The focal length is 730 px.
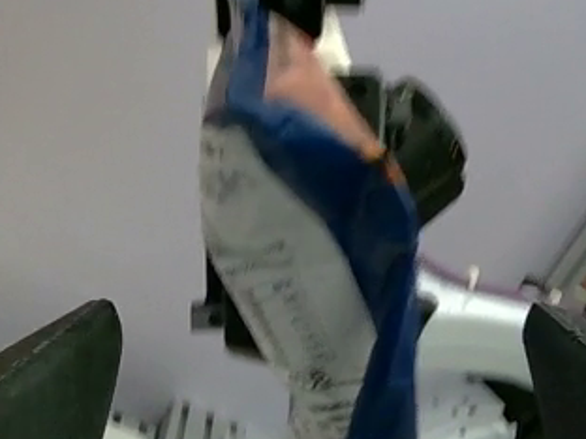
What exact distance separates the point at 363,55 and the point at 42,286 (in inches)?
16.07

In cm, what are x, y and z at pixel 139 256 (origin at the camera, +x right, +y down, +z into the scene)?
(-15.8, 3.8, 77.4)

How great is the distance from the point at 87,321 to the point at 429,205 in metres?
0.27

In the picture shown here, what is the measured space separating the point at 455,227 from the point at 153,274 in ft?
1.07

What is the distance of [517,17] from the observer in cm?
70.4

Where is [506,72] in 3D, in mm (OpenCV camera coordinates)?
(214, -148, 723)

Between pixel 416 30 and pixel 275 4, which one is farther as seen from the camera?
pixel 416 30

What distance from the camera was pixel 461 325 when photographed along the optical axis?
433 millimetres

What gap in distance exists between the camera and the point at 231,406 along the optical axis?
843 millimetres

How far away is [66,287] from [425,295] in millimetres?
475

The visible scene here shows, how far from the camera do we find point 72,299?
78.7 centimetres

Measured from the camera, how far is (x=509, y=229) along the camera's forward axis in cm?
78.5

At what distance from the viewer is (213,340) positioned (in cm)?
81.3

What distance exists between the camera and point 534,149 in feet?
2.47

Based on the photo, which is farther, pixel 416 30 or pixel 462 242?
pixel 462 242

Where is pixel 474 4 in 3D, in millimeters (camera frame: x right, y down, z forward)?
(175, -207, 698)

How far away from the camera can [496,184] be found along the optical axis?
0.77m

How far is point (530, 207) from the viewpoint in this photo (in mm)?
777

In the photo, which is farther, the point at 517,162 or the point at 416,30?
the point at 517,162

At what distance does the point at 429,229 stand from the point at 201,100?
273mm

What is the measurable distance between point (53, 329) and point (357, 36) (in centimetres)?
61.6

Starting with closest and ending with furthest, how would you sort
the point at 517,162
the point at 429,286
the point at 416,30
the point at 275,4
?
the point at 275,4, the point at 429,286, the point at 416,30, the point at 517,162

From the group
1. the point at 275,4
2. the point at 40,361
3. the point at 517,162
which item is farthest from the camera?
the point at 517,162
